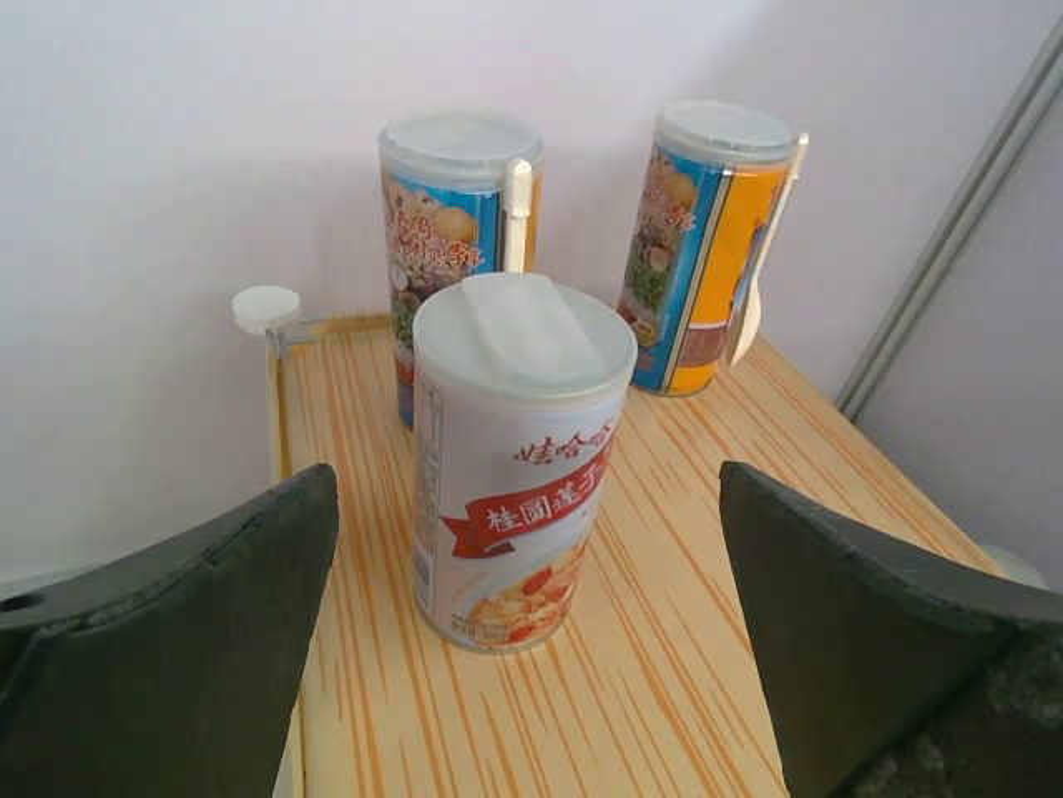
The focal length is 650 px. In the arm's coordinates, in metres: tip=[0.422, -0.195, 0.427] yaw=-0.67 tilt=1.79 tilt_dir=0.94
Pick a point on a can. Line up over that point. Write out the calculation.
Can: pixel (525, 361)
Going straight down, the gripper lands at: (477, 714)
Error right in the picture ≈ -0.002 m
Error up in the picture ≈ 0.038 m
Picture right, in the arm's axes = (cos(yaw), sin(yaw)) = (cos(-0.67), sin(-0.67)) = (0.784, -0.621)
Picture up, in the arm's axes = (-sin(yaw), cos(yaw)) = (0.621, 0.784)
Move = error right * picture right + error up * picture up = -0.002 * (0.784, -0.621) + 0.038 * (0.621, 0.784) = (0.022, 0.031) m
New position = tip + move = (0.422, -0.195) + (0.022, 0.031) = (0.444, -0.164) m
Length of the move = sqrt(0.022^2 + 0.031^2) = 0.038 m
Lined up already (within 0.02 m)? 0.038 >= 0.02, so no
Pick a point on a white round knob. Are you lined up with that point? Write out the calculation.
White round knob: pixel (263, 308)
Going straight down, the gripper lands at: (477, 714)
Error right in the picture ≈ -0.133 m
Error up in the picture ≈ 0.203 m
Picture right, in the arm's axes = (cos(yaw), sin(yaw)) = (cos(-0.67), sin(-0.67)) = (0.784, -0.621)
Picture up, in the arm's axes = (-sin(yaw), cos(yaw)) = (0.621, 0.784)
Move = error right * picture right + error up * picture up = -0.133 * (0.784, -0.621) + 0.203 * (0.621, 0.784) = (0.022, 0.242) m
New position = tip + move = (0.422, -0.195) + (0.022, 0.242) = (0.444, 0.047) m
Length of the move = sqrt(0.022^2 + 0.242^2) = 0.243 m
Lined up (within 0.02 m)? 0.243 >= 0.02, so no
